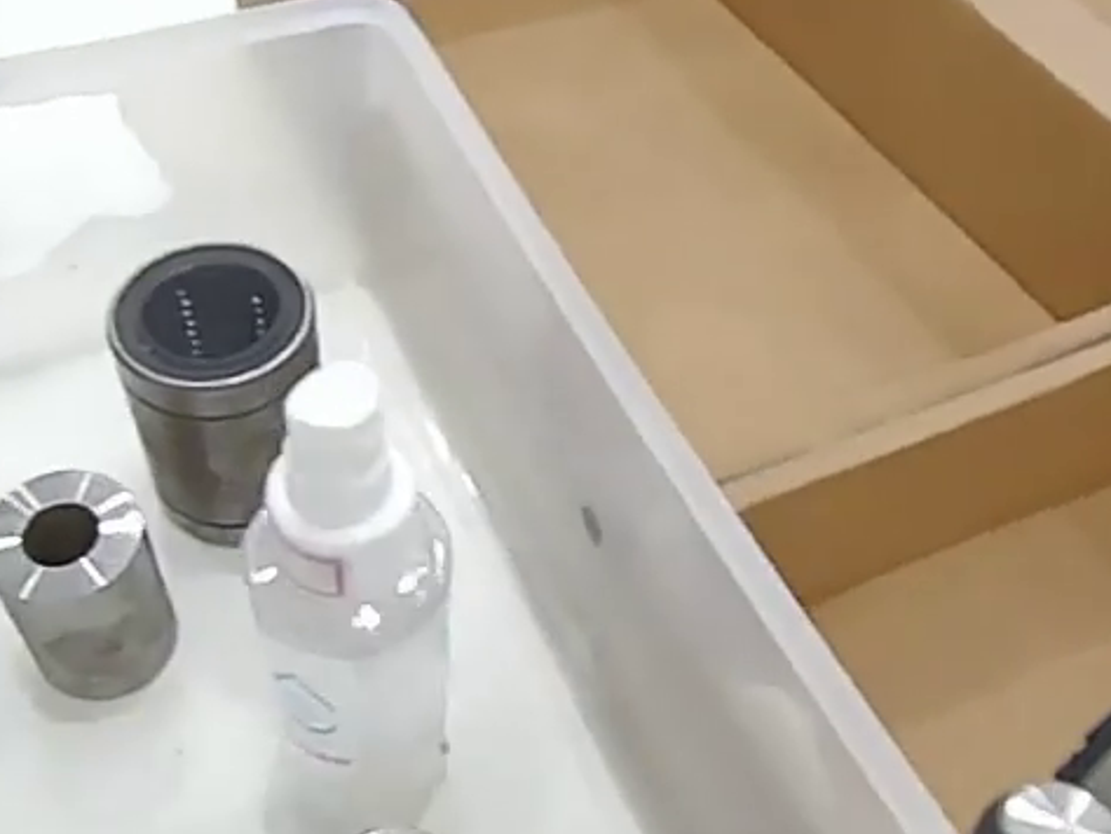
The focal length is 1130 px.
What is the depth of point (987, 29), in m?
0.37
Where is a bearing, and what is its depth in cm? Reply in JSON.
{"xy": [223, 413], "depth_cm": 27.2}
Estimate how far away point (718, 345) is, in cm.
36.8
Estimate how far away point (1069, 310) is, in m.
0.38
